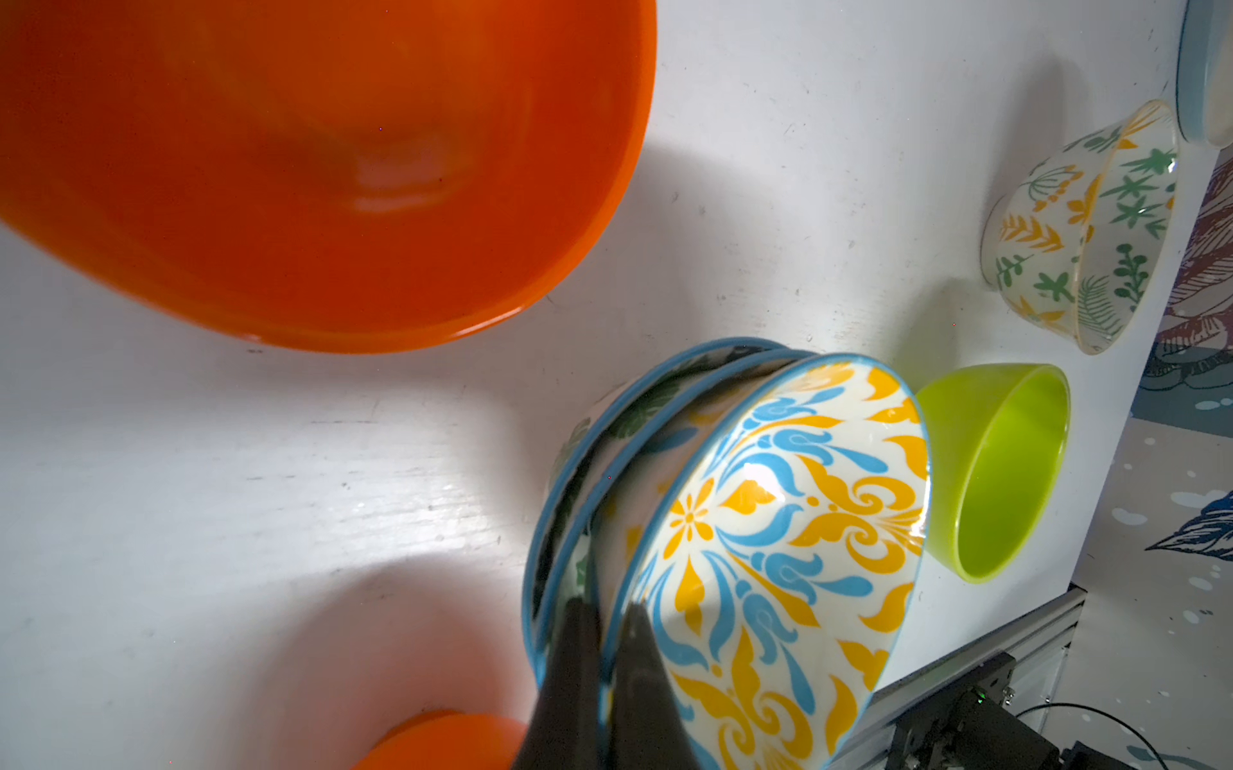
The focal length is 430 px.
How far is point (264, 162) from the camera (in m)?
0.097
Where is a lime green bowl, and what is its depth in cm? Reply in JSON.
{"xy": [995, 410], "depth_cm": 19.6}
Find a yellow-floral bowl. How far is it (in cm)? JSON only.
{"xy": [777, 554], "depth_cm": 15.6}
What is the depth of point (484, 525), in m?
0.156
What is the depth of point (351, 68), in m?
0.102
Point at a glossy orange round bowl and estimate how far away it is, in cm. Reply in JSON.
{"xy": [336, 174], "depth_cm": 10.5}
